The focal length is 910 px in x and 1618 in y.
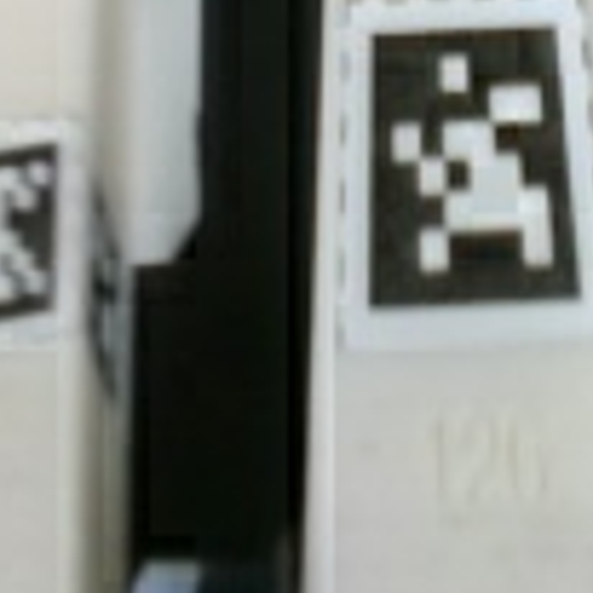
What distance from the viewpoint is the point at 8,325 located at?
0.165m

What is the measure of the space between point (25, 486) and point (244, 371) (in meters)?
0.049

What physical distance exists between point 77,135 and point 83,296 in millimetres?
19

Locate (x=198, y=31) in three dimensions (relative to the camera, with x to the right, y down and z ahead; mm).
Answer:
(-23, -35, 218)

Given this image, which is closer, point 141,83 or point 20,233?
point 20,233

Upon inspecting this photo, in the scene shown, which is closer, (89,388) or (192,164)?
(89,388)

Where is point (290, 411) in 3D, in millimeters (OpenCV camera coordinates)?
(-1, 13, 189)

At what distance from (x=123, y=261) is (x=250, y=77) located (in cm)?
3.9

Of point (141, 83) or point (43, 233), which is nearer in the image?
point (43, 233)

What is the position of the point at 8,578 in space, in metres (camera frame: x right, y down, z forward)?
(-0.044, 0.024, 0.153)

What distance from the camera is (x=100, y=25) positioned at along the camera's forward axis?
0.188 metres

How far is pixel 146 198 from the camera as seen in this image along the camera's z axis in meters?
0.206

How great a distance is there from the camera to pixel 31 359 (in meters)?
0.163

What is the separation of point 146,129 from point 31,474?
0.217ft

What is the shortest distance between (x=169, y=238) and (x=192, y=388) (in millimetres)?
21

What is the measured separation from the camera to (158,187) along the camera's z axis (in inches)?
8.14

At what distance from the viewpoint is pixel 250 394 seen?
191 millimetres

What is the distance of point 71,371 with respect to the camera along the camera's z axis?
162mm

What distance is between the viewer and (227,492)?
18.6cm

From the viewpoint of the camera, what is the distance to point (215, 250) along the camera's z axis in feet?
0.660
